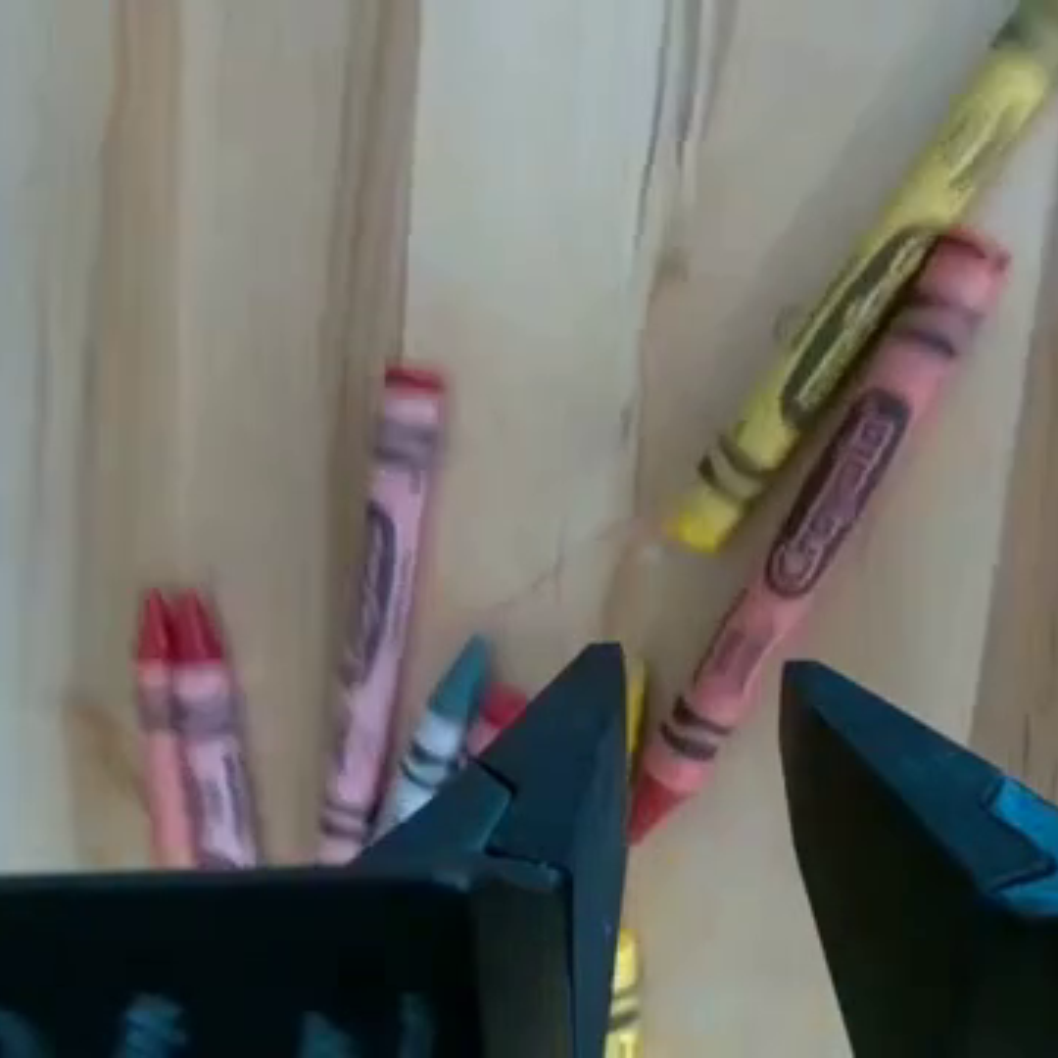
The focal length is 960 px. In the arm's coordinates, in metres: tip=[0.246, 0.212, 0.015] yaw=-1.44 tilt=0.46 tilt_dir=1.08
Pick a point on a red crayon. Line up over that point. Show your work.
Red crayon: pixel (692, 721)
Going straight down, the gripper lands at: (772, 654)
Offset right in the picture ~ -0.011 m
Offset up in the picture ~ -0.011 m
Picture right, in the arm's axes = (cos(yaw), sin(yaw)) = (cos(-1.44), sin(-1.44)) = (0.130, -0.991)
Picture up, in the arm's axes = (-sin(yaw), cos(yaw)) = (0.991, 0.130)
Move = offset right * picture right + offset up * picture up = -0.011 * (0.130, -0.991) + (-0.011) * (0.991, 0.130) = (-0.012, 0.009) m
Target = tip + move = (0.246, 0.212) + (-0.012, 0.009) = (0.234, 0.221) m
Length of the move = sqrt((-0.012)**2 + 0.009**2) = 0.015 m
Lined up before moving (within 0.02 m)? 0.015 < 0.02, so yes
